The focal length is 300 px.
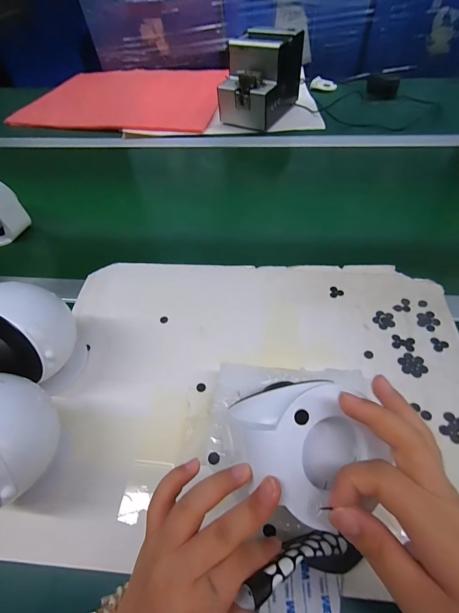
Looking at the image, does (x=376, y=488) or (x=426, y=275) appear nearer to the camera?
(x=376, y=488)

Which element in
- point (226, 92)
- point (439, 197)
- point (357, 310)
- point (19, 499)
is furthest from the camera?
point (439, 197)

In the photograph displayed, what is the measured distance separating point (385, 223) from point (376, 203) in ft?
0.26

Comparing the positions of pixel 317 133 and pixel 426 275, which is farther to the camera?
pixel 426 275

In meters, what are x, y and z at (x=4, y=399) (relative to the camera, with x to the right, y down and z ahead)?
(-0.183, 0.076, 0.246)

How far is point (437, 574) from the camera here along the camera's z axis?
0.15m

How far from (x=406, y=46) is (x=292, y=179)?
489mm

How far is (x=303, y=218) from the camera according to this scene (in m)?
1.22

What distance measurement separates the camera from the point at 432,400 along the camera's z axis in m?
0.32

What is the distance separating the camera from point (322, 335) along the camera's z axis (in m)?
0.38

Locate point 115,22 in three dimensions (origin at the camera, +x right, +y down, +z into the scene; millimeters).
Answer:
(-336, -839, 896)

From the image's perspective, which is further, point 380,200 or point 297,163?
point 297,163

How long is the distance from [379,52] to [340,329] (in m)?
1.01

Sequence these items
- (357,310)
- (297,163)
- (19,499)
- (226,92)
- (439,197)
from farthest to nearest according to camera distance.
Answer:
(297,163) > (439,197) > (226,92) > (357,310) > (19,499)

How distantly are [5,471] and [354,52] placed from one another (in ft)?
4.13

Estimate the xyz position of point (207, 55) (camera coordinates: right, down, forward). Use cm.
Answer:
(-7.0, -78.6, 94.8)

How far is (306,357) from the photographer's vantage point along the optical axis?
0.37 metres

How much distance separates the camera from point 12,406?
248mm

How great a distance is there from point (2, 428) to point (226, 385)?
19.0 centimetres

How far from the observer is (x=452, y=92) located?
0.86m

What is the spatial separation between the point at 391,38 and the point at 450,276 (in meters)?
0.72

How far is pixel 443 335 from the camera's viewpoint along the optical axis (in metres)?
0.37

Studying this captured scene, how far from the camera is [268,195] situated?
1.26 meters
